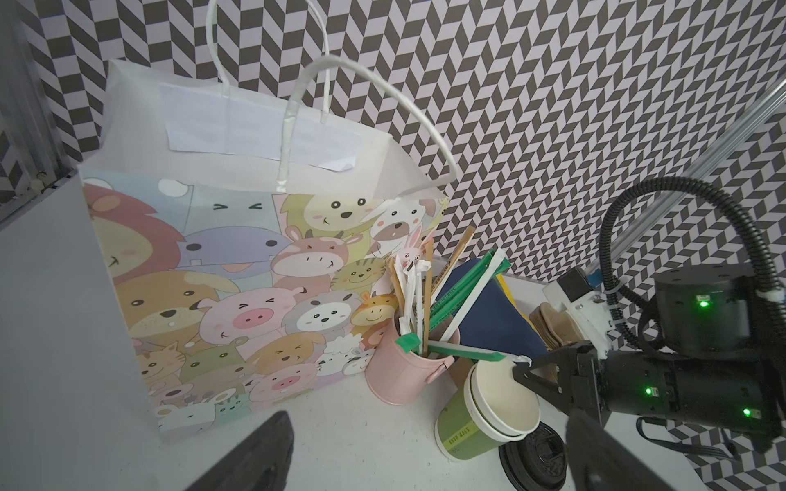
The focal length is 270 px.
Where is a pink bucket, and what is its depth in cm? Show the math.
Pixel: (399, 372)
Endpoints: (373, 354), (426, 384)
Apparent size = √((426 − 373)² + (384 − 354)²) = 61 px
Actual size ≈ 7.6 cm
Depth = focal length × actual size / apparent size = 270 × 7.6 / 61 = 33.6 cm
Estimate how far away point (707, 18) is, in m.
0.468
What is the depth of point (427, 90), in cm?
44.8
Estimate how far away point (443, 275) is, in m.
0.370
